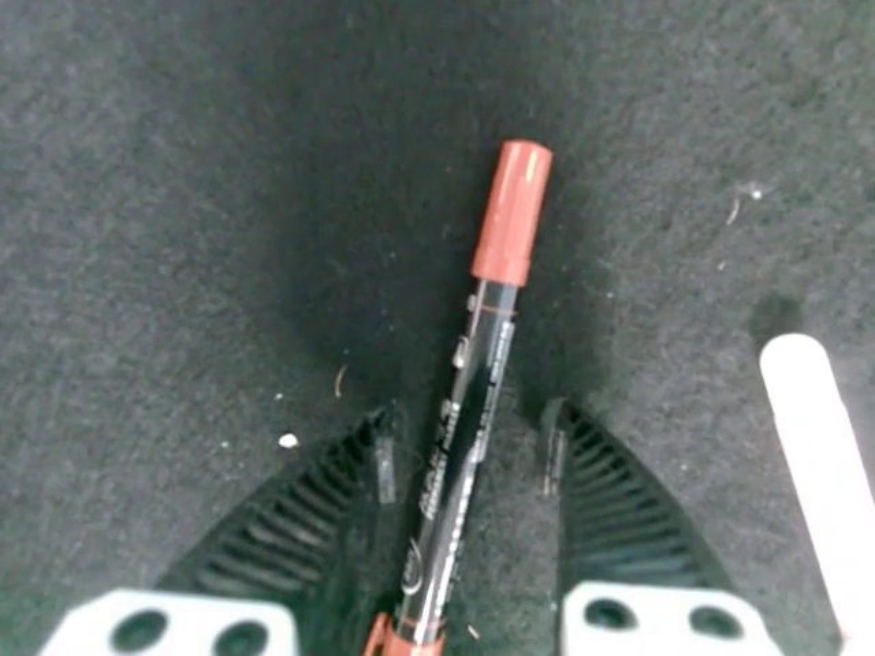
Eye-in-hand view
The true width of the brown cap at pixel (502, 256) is 10 mm.
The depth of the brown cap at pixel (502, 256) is 128 mm.
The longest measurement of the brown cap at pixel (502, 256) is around 29 mm.
